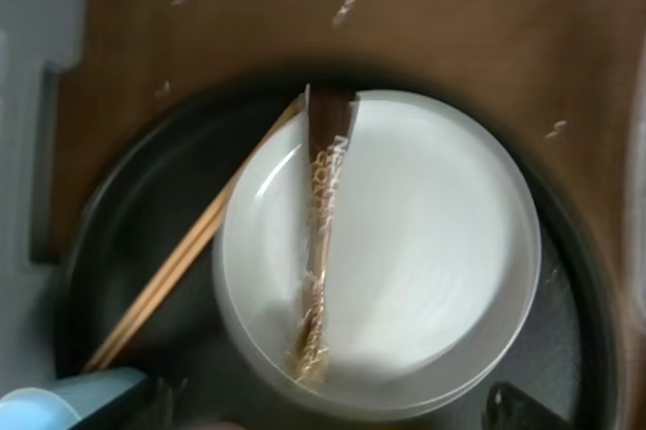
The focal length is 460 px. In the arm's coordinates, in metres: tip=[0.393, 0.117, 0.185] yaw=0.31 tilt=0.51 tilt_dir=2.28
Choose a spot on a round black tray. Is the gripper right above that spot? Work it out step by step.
Round black tray: at (179, 164)
Where the gripper would land: (392, 304)
Offset right in the image ≈ -0.149 m
Offset up in the image ≈ 0.094 m
Image right, in the arm's axes = (cos(yaw), sin(yaw)) = (cos(0.31), sin(0.31)) = (0.952, 0.305)
Image up, in the arm's axes = (-sin(yaw), cos(yaw)) = (-0.305, 0.952)
Move = offset right × image right + offset up × image up = -0.149 × (0.952, 0.305) + 0.094 × (-0.305, 0.952) = (-0.171, 0.044) m
New position = tip + move = (0.393, 0.117) + (-0.171, 0.044) = (0.222, 0.161) m
Distance to move = √((-0.171)² + 0.044²) = 0.177 m
Lined up (within 0.02 m)? 0.177 ≥ 0.02, so no
